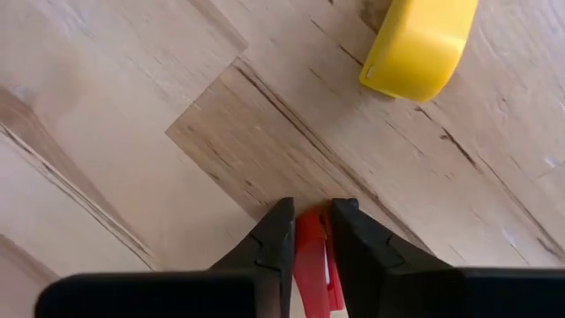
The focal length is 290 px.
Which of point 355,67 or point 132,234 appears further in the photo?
point 132,234

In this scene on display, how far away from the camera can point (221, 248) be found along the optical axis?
0.396 ft

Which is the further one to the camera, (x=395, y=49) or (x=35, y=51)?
(x=35, y=51)

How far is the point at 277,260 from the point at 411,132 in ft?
0.221

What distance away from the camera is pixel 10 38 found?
0.319 ft

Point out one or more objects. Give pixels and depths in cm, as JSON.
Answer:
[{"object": "yellow staple remover", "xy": [418, 46], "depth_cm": 7.0}]

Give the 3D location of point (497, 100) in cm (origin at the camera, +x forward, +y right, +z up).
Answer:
(9.5, 7.1, 2.0)

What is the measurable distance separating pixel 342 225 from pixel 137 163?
0.080 metres

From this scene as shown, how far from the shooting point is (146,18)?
0.093m

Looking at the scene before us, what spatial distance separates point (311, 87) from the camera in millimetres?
97

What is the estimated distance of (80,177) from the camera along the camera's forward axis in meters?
0.113

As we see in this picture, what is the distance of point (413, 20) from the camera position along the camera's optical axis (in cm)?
7.0

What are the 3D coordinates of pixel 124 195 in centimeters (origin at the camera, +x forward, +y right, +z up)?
(11.4, -6.5, -1.4)

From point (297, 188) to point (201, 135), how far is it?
0.133 feet

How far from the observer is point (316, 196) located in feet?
0.361

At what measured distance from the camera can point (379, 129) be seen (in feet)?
0.330

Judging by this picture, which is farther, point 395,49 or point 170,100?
point 170,100

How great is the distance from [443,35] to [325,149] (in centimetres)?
5.0
